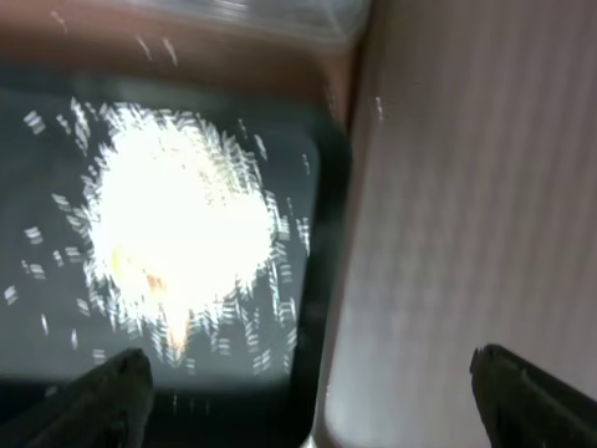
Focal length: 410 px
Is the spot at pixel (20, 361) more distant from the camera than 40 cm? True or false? false
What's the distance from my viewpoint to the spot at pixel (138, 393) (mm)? 92 mm, roughly.
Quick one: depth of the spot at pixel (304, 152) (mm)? About 226 mm.
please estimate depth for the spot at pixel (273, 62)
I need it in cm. Somewhere near 21.9 cm.
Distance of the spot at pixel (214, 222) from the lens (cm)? Estimated at 22.1 cm.
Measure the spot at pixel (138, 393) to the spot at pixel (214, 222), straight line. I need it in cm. 13.5 cm
